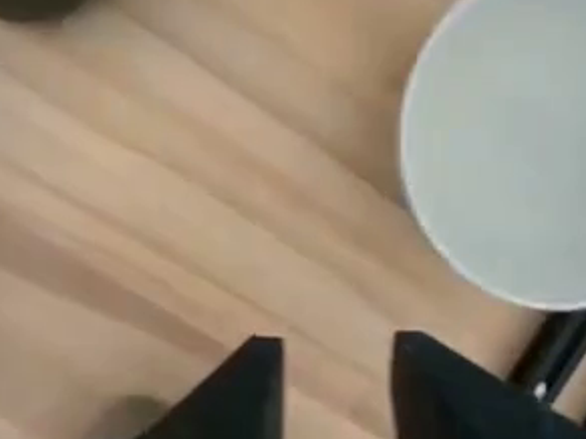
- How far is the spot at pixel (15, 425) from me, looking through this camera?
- 331 millimeters
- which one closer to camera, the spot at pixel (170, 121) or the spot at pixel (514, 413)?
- The spot at pixel (514, 413)
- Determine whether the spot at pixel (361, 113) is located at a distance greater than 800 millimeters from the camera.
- No
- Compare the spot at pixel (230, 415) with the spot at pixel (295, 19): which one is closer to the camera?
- The spot at pixel (230, 415)
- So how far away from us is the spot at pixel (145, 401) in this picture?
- 340 millimeters
